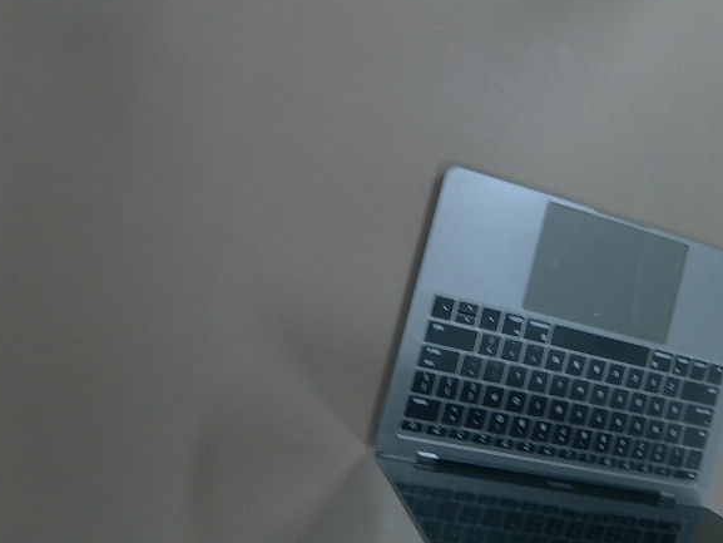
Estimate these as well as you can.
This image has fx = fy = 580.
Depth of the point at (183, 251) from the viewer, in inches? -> The estimated depth of the point at (183, 251) from the camera is 15 inches.
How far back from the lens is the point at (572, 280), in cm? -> The point at (572, 280) appears at a camera distance of 44 centimetres.
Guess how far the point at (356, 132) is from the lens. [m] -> The point at (356, 132) sits 0.40 metres from the camera.
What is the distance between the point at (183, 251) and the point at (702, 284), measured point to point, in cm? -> The Euclidean distance from the point at (183, 251) to the point at (702, 284) measures 41 centimetres.
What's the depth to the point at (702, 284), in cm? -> The depth of the point at (702, 284) is 48 centimetres.
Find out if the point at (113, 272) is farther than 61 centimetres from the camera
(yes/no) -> no
